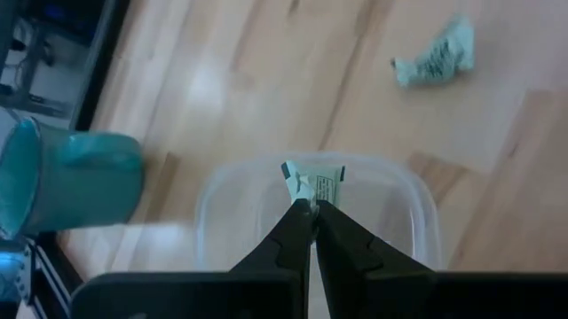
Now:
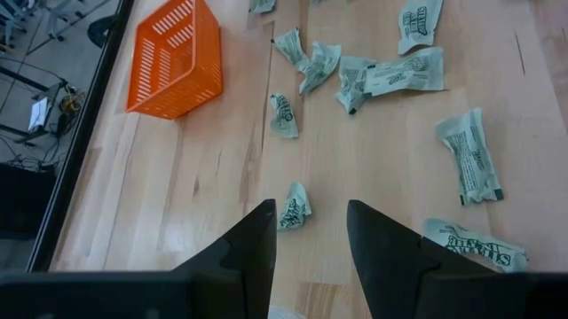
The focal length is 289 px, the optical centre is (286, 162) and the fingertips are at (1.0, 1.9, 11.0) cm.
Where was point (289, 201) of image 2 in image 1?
[436, 44]
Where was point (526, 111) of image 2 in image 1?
out of view
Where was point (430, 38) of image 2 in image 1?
out of view
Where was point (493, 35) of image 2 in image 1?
out of view
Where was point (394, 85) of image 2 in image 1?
out of view
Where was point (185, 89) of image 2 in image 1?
out of view
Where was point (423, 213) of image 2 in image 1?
out of view
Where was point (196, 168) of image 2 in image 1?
out of view
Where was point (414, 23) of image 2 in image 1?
out of view
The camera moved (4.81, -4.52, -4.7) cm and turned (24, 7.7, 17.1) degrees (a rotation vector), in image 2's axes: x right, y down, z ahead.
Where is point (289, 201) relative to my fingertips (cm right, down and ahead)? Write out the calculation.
In image 1: (436, 44)
Lens distortion: small
Corrected for the turn = (436, 44) rotated by (-24, -7.7, -17.1) degrees = (360, 145)
Parallax in x = 360 - 289 = 71 px
Pixels from centre = 360 - 286 = 74 px
Depth = (focal length * move right - pixels from centre * move ahead) / parallax = (289 * 4.81 - 74 * (-4.7)) / 71 = (1390.09 - (-347.8)) / 71 = 1737.89 / 71 = 24.5 cm
Right of the camera = (x - centre x) * depth / focal length = (289 - 286) * 24.5 / 289 = 0.3 cm
Down from the camera = (y - centre y) * depth / focal length = (201 - 162) * 24.5 / 289 = 3.3 cm
Offset = (right, down, depth) - fingertips = (0.3, 3.3, 24.5) - (1.0, 1.9, 11.0) = (-0.7, 1.4, 13.5) cm
Would the fingertips close on that exact spot? no
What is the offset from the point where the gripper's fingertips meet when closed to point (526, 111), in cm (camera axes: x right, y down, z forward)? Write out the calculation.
In image 1: out of view, so can't triangulate
Depth by eye ~ 18.1 cm
Right of the camera ~ 15.3 cm
Down from the camera ~ -3.3 cm
Offset = (right, down, depth) - fingertips = (15.3, -3.3, 18.1) - (1.0, 1.9, 11.0) = (14.3, -5.2, 7.1) cm
Would the fingertips close on that exact spot? no
